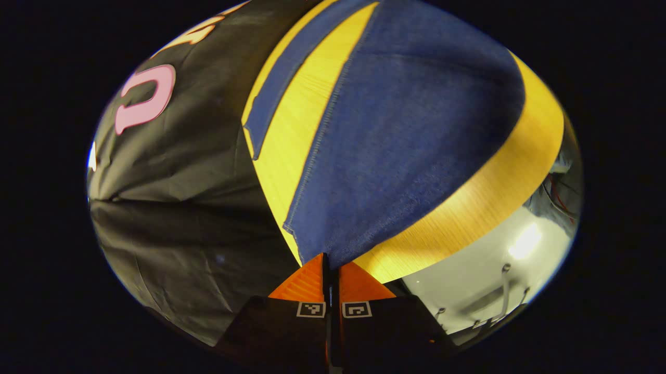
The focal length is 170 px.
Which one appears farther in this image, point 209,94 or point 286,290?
point 209,94

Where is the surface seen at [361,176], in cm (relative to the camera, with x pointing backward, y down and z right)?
(-15.9, -1.5, 2.7)

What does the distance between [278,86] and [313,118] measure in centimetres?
18.4

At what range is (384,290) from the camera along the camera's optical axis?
0.277ft

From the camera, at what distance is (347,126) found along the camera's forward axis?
0.165m

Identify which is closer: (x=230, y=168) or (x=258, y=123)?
(x=258, y=123)

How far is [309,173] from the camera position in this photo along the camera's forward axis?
0.218 meters

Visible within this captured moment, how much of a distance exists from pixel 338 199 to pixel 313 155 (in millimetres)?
75

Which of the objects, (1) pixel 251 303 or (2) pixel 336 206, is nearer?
(1) pixel 251 303

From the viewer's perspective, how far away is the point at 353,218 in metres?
0.167

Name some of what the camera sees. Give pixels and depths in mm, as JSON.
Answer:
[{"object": "jeans", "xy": [406, 139], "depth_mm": 120}]

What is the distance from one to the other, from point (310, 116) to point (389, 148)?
139 mm

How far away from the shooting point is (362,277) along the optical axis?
0.102 meters

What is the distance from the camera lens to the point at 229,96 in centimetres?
39.7

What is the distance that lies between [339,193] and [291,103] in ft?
0.692

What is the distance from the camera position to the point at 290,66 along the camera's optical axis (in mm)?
238

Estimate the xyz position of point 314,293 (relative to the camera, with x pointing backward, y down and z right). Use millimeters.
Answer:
(-83, 73, -11)

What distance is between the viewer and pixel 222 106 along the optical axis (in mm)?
410
